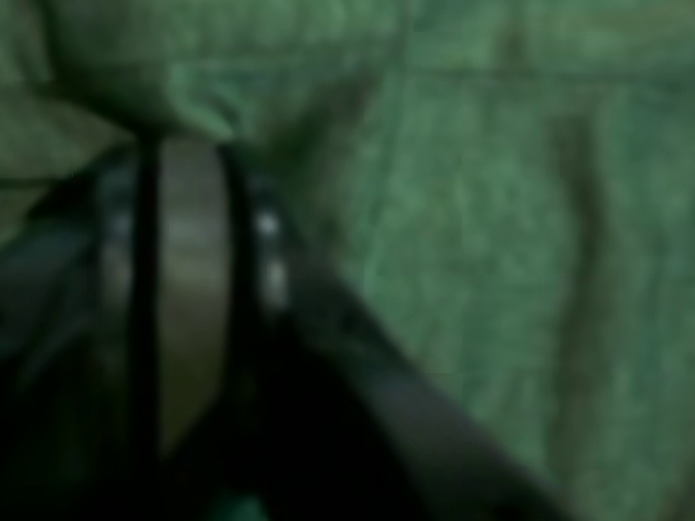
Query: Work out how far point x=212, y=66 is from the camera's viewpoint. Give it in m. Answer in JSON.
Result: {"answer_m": 0.110}
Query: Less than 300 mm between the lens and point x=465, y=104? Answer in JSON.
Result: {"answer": true}
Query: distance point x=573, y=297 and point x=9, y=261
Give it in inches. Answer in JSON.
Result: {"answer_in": 3.4}
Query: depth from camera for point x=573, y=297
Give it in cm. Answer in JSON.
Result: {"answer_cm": 13.5}
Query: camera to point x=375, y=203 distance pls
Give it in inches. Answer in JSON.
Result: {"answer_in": 4.8}
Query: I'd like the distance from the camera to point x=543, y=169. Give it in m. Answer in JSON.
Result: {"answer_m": 0.134}
